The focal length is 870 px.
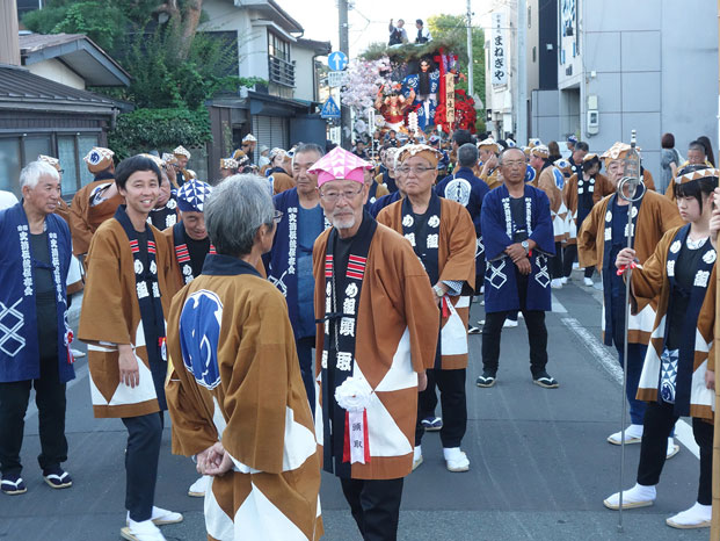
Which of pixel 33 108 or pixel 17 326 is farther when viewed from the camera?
pixel 33 108

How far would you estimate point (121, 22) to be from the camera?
73.9 feet

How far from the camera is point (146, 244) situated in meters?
4.71

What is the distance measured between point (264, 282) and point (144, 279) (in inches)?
77.1

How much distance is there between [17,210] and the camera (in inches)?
212

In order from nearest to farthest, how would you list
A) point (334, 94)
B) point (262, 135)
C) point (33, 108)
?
point (33, 108)
point (334, 94)
point (262, 135)

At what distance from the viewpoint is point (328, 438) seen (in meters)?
4.11

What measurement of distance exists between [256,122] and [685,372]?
26.8 meters

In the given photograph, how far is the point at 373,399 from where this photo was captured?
13.1 ft

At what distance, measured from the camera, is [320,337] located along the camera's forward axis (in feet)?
14.0

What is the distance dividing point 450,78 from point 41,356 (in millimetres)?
34050

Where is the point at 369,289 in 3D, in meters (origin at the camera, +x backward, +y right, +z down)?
(-4.03, 0.04, 0.09)

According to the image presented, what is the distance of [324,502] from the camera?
17.4 feet

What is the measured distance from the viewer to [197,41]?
81.2ft

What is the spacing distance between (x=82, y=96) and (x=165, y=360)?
1105cm

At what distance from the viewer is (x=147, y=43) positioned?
2277 centimetres

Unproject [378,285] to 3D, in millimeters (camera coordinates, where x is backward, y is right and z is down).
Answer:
(-4029, 86, 67)

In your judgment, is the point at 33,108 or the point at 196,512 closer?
the point at 196,512

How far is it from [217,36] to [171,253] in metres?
25.1

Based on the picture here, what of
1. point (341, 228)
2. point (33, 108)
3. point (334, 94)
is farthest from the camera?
point (334, 94)

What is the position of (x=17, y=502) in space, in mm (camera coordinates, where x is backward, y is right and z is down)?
(-5308, -2104, 1423)

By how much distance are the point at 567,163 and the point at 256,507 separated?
11.8 m

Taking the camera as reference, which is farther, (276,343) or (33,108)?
(33,108)
